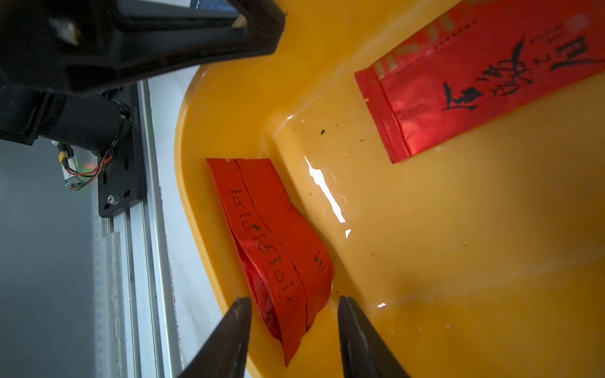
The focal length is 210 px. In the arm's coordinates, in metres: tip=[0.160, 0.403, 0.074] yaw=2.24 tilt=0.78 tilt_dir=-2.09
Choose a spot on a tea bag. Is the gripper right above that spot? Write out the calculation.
Tea bag: pixel (278, 249)
Going straight down, the gripper lands at: (311, 298)
Error right in the picture: about -0.016 m
Error up in the picture: about 0.024 m
Picture right, in the arm's axes = (cos(yaw), sin(yaw)) = (cos(2.24), sin(2.24)) = (-0.620, 0.784)
Picture up, in the arm's axes = (-sin(yaw), cos(yaw)) = (-0.784, -0.620)
Move = error right * picture right + error up * picture up = -0.016 * (-0.620, 0.784) + 0.024 * (-0.784, -0.620) = (-0.009, -0.027) m
New position = tip + move = (0.160, 0.403) + (-0.009, -0.027) = (0.151, 0.376) m
Distance to move = sqrt((-0.009)^2 + (-0.027)^2) = 0.028 m
Lined up (within 0.02 m)? 0.028 >= 0.02, so no
